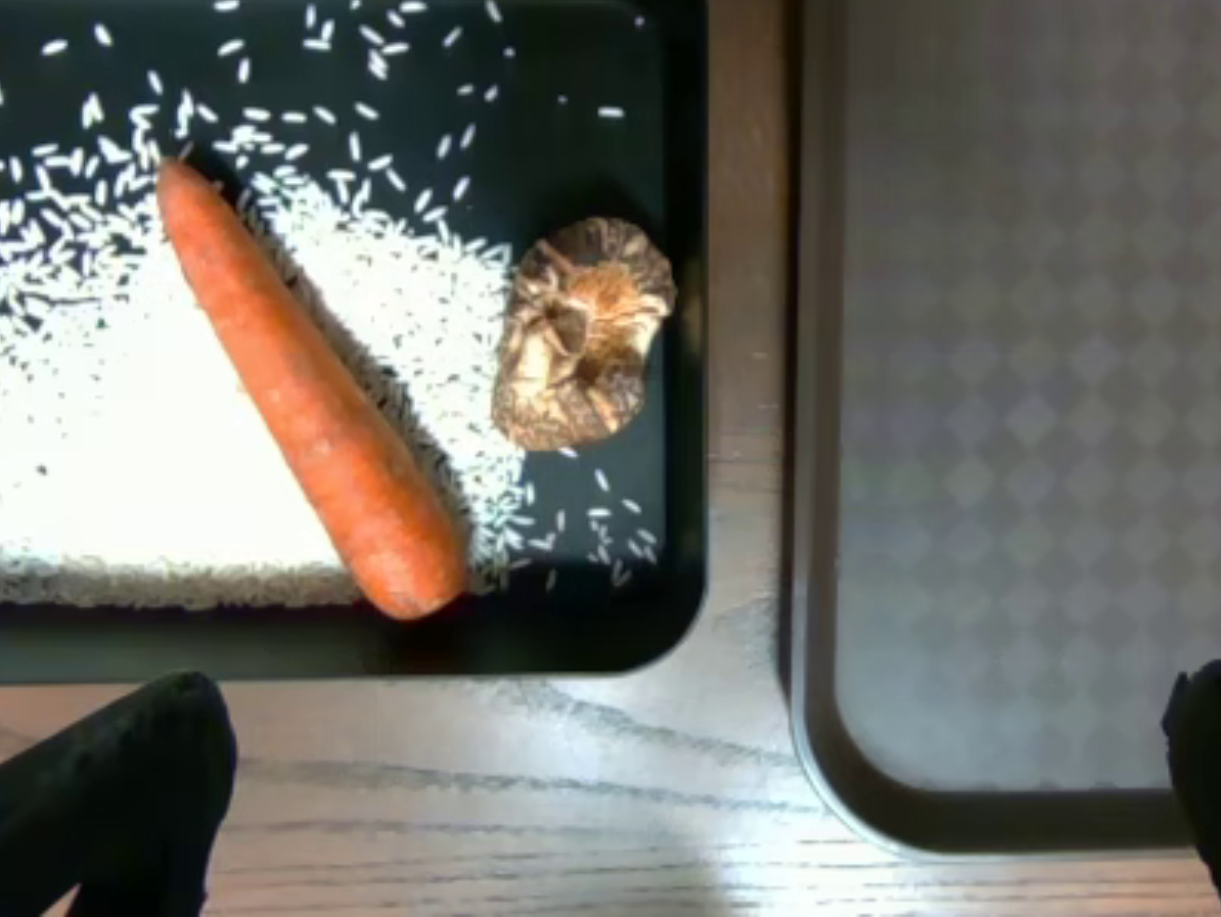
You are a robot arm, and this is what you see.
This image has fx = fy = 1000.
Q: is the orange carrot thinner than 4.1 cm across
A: yes
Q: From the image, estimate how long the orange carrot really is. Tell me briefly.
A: The longest side of the orange carrot is approximately 13.6 cm.
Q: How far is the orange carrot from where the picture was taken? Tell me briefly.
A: From the lens, the orange carrot is about 25.1 cm away.
